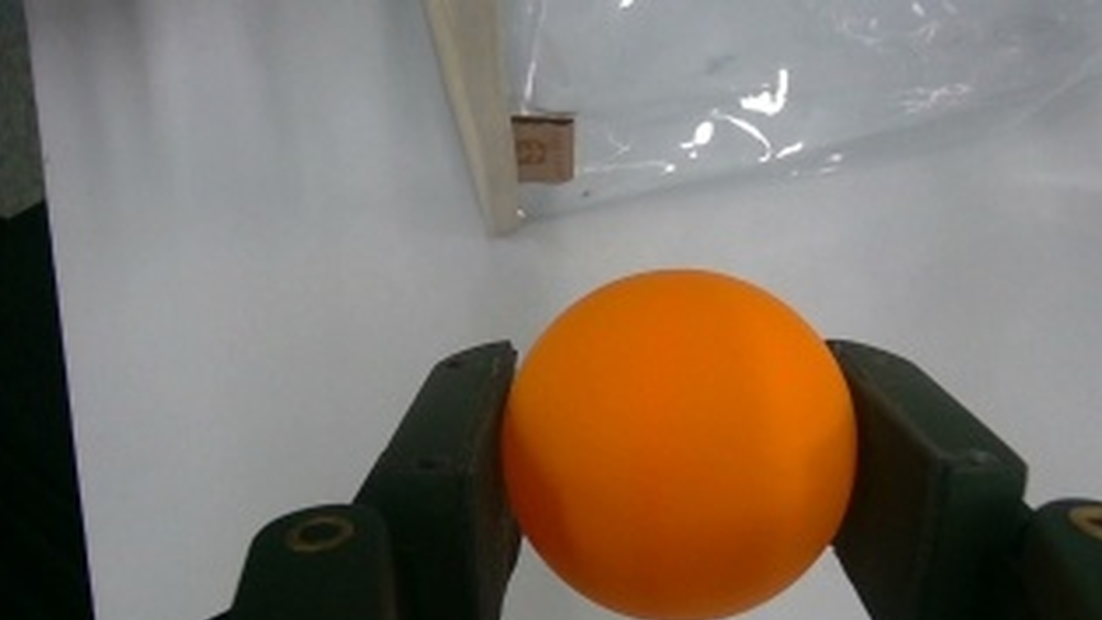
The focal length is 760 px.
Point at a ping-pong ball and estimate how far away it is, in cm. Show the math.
Position in the image: (680, 432)
Endpoints: (556, 322), (803, 569)
Apparent size = sqrt((803 - 556)^2 + (569 - 322)^2) = 349 px
True size ≈ 4.2 cm
Depth = focal length * true size / apparent size = 760 * 4.2 / 349 = 9.1 cm
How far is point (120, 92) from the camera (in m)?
0.279
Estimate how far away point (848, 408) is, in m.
0.094
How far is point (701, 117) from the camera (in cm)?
26.2
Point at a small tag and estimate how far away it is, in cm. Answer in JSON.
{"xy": [540, 131], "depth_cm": 21.0}
